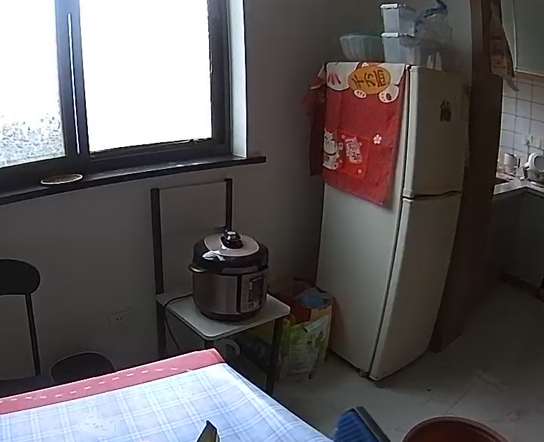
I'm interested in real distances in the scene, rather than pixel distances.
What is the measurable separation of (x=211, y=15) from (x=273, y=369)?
1.528 meters

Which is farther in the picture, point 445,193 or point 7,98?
point 445,193

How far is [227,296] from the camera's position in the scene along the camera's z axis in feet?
4.797

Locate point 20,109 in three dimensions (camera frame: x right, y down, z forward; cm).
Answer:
(-84.4, -42.7, 130.1)

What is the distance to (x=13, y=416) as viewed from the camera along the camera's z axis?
573 mm

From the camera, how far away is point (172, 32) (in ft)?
5.432

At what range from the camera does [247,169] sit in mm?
1849

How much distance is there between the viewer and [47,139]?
1397mm

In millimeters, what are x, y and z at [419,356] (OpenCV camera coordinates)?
(801, 662, 2115)

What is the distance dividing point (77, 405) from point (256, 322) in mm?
933

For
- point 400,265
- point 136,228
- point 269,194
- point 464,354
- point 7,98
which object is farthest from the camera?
point 464,354

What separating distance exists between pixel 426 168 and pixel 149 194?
1.081 metres

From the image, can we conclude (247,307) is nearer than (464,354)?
Yes

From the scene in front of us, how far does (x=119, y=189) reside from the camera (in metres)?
1.479

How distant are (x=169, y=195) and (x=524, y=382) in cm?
203.1

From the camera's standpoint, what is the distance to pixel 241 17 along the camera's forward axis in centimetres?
167.6

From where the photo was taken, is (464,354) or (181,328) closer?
(181,328)

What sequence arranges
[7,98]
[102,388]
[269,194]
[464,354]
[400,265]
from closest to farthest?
1. [102,388]
2. [7,98]
3. [400,265]
4. [269,194]
5. [464,354]

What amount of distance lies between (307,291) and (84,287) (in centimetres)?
102.6

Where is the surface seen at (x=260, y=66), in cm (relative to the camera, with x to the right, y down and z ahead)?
(-2.3, -66.0, 178.2)

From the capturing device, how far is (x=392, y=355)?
6.187 feet

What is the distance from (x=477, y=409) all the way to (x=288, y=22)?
6.308 ft

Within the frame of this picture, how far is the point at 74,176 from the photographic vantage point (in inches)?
54.95
